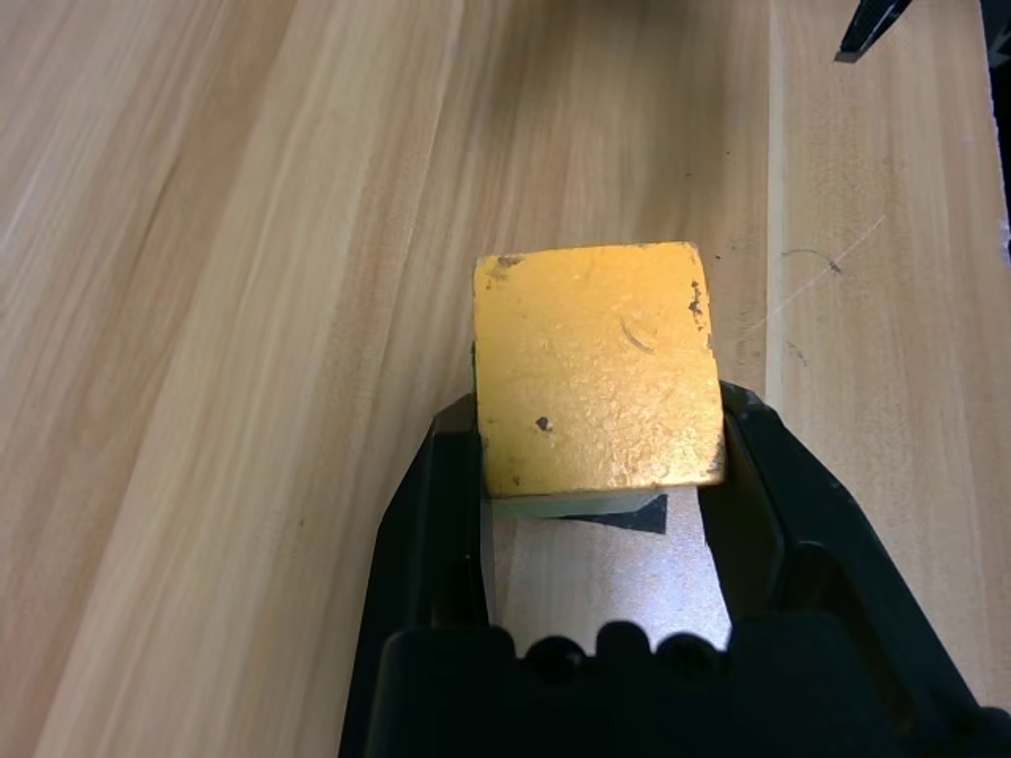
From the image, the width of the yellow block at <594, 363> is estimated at 4.1 cm.
